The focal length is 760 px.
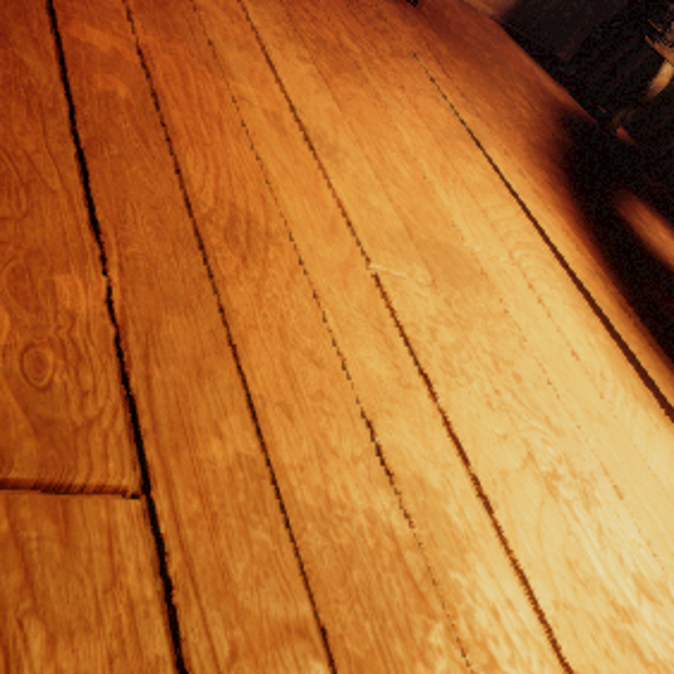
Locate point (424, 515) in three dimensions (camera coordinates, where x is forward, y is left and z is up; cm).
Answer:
(139, -13, -29)

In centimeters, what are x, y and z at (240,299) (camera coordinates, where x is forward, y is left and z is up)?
(141, 19, 7)

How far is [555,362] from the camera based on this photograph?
212 centimetres

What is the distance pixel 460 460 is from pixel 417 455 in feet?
0.39

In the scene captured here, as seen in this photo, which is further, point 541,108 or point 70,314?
point 541,108

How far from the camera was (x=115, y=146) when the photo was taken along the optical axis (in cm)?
144

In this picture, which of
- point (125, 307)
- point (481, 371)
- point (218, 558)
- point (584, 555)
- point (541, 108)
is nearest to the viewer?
point (218, 558)

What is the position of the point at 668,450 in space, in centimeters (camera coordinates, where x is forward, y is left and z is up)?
(221, -84, -27)

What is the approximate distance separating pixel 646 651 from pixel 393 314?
2.50 ft

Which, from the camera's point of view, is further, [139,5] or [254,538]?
[139,5]

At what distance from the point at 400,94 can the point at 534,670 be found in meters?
1.99

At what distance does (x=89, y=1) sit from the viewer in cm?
173

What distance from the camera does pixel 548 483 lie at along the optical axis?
171 cm

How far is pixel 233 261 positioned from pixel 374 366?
349 mm

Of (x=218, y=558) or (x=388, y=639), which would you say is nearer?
(x=218, y=558)

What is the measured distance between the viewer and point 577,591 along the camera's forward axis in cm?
154

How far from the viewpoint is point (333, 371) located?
1463mm

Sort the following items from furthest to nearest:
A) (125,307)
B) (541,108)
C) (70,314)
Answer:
(541,108) → (125,307) → (70,314)

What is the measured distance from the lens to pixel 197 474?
110 centimetres

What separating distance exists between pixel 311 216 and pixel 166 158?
393 millimetres

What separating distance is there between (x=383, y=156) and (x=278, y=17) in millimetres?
665

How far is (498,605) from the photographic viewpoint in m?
1.37

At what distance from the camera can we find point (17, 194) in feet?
3.89
